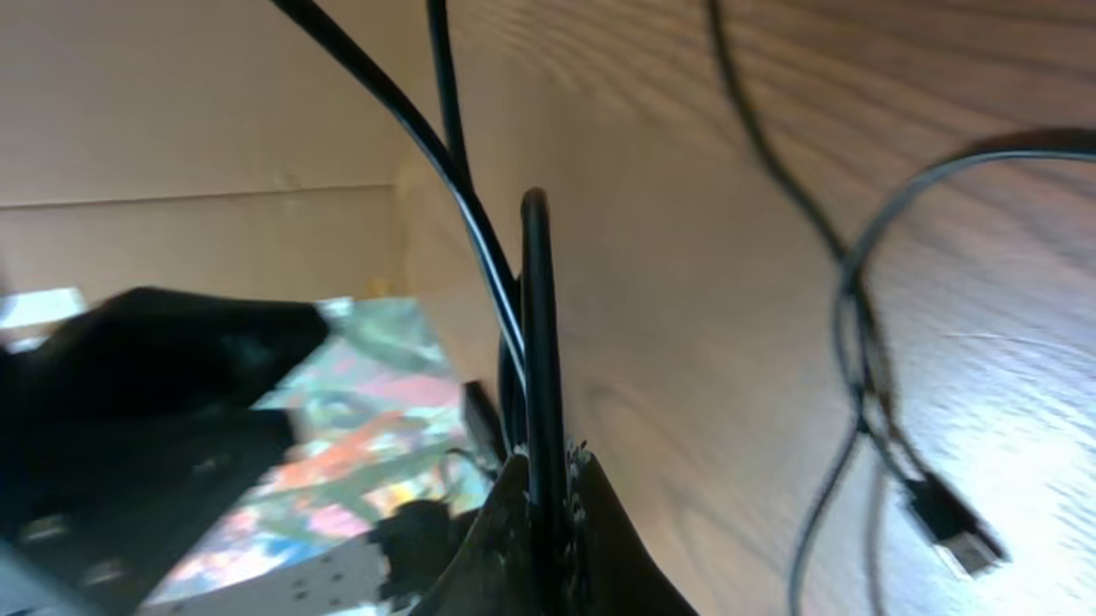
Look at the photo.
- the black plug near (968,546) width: 1.9 cm
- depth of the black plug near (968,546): 20.3 cm
